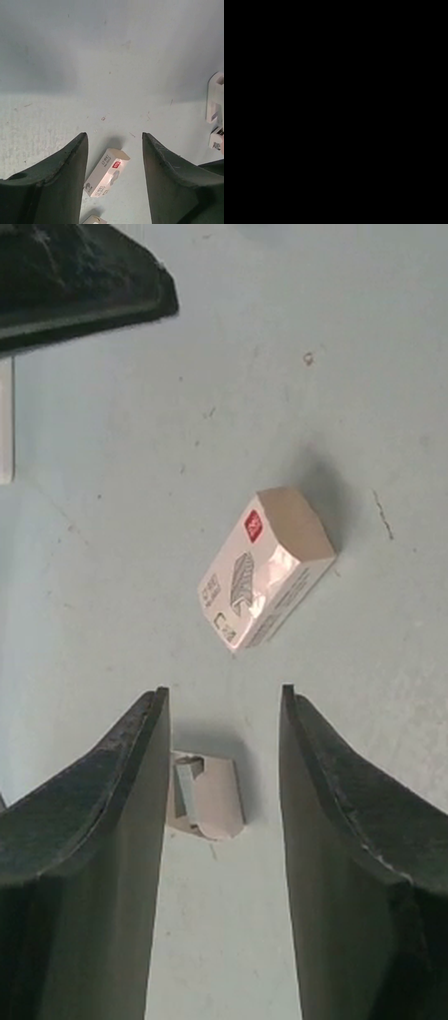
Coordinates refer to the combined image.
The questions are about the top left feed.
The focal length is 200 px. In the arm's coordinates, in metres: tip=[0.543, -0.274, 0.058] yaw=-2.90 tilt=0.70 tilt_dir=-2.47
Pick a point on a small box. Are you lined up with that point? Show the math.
Small box: at (104, 173)
Going straight down, the gripper lands at: (87, 112)
Error right in the image ≈ 0.007 m
Error up in the image ≈ -0.077 m
Image right, in the arm's axes = (cos(yaw), sin(yaw)) = (cos(-2.90), sin(-2.90)) = (-0.971, -0.239)
Image up, in the arm's axes = (-sin(yaw), cos(yaw)) = (0.239, -0.971)
Move = error right * image right + error up * image up = 0.007 * (-0.971, -0.239) + (-0.077) * (0.239, -0.971) = (-0.025, 0.073) m
Goal = tip + move = (0.543, -0.274) + (-0.025, 0.073) = (0.518, -0.201) m
Distance to move = sqrt((-0.025)^2 + 0.073^2) = 0.077 m
Lined up (within 0.02 m)? 0.077 >= 0.02, so no
